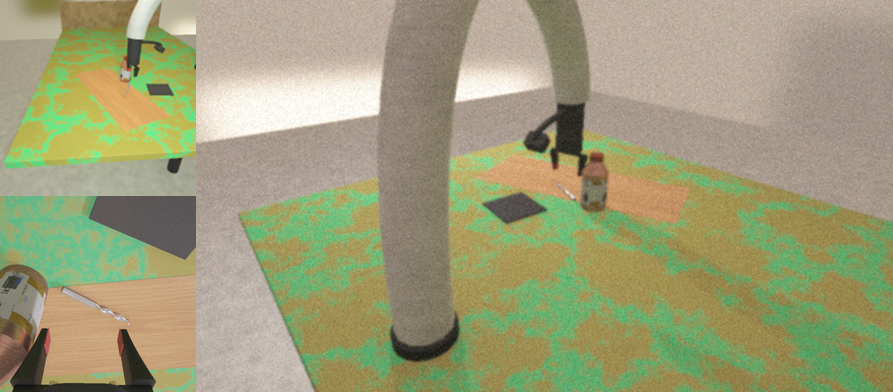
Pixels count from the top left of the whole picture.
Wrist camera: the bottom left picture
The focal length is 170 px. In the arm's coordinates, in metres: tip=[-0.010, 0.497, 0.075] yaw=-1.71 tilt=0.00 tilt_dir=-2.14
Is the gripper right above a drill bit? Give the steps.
Drill bit: pixel (92, 303)
Where the gripper would land: (84, 289)
Gap right in the image: about 0.009 m
Gap up in the image: about -0.014 m
Image right, in the arm's axes = (cos(yaw), sin(yaw)) = (cos(-1.71), sin(-1.71)) = (-0.139, -0.990)
Image up, in the arm's axes = (-sin(yaw), cos(yaw)) = (0.990, -0.139)
Move = gap right * image right + gap up * image up = 0.009 * (-0.139, -0.990) + (-0.014) * (0.990, -0.139) = (-0.015, -0.007) m
Goal = tip + move = (-0.010, 0.497) + (-0.015, -0.007) = (-0.025, 0.490) m
Distance to move = sqrt((-0.015)^2 + (-0.007)^2) = 0.017 m
Lined up (within 0.02 m)? 0.017 < 0.02, so yes
